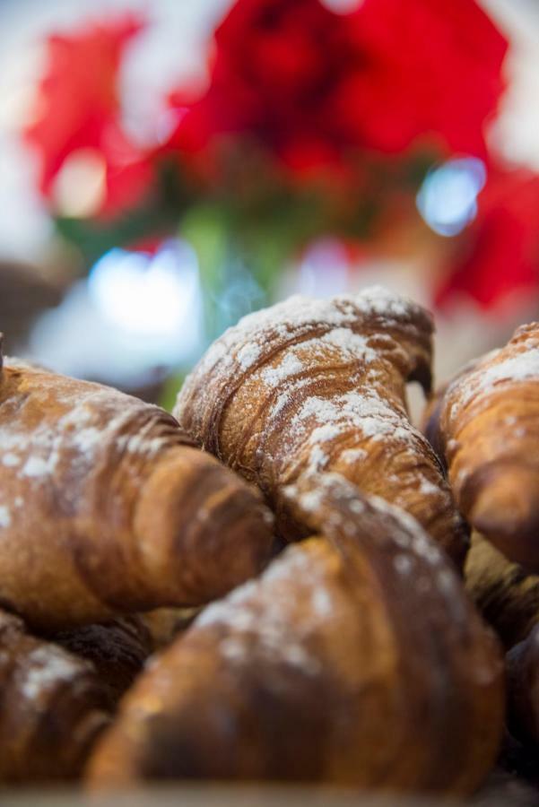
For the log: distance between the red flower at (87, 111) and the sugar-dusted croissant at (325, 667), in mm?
399 mm
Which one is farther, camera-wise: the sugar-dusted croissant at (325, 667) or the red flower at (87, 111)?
the red flower
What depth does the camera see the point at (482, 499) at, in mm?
334 mm
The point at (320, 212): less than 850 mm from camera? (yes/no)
yes
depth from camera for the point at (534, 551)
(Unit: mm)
330 mm
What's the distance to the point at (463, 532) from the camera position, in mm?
348 mm
